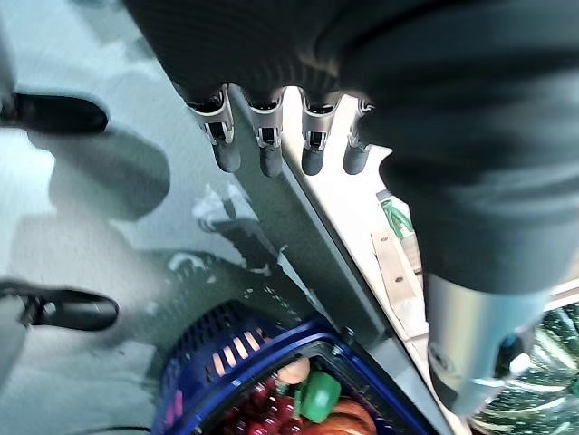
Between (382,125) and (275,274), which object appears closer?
(382,125)

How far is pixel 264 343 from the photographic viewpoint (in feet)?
1.06

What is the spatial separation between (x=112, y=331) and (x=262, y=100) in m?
0.65

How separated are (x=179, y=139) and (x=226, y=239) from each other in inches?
9.24

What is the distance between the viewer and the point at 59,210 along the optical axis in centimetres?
54.3

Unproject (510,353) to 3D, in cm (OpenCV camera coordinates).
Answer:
(5.1, 3.2, 6.3)

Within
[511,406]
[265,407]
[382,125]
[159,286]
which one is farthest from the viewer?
[159,286]

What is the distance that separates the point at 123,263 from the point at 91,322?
123 millimetres

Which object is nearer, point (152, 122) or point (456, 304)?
point (456, 304)

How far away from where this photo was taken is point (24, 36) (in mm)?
504

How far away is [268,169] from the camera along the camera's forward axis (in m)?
0.19

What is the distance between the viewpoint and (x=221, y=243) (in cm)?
65.0

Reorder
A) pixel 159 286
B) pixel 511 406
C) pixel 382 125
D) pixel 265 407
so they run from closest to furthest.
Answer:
pixel 382 125, pixel 511 406, pixel 265 407, pixel 159 286

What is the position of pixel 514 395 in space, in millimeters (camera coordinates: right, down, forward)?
(217, 172, 259)

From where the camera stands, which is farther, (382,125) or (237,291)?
(237,291)

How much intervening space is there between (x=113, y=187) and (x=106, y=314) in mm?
255

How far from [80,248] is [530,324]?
2.226 ft

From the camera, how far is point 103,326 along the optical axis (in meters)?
0.57

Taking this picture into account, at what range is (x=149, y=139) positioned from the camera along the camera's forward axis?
1.926 ft

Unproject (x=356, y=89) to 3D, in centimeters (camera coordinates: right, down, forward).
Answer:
(1.5, -2.9, 6.5)

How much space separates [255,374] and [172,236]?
400 millimetres

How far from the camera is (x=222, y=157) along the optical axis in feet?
0.54

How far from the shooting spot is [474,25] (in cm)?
4.3
